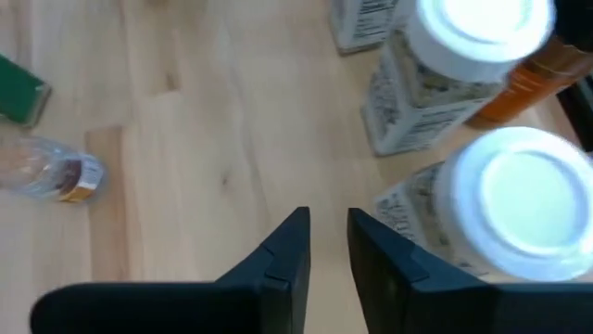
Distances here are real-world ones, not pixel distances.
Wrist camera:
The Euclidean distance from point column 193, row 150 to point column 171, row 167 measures 0.9 inches.
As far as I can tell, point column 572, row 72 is 5.4 inches from the camera.
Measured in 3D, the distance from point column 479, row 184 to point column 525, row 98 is 4.5 inches.
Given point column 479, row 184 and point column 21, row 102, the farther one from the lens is point column 21, row 102.
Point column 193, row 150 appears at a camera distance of 9.8 inches.
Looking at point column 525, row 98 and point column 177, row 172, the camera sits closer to point column 525, row 98.
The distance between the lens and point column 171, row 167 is 9.7 inches.
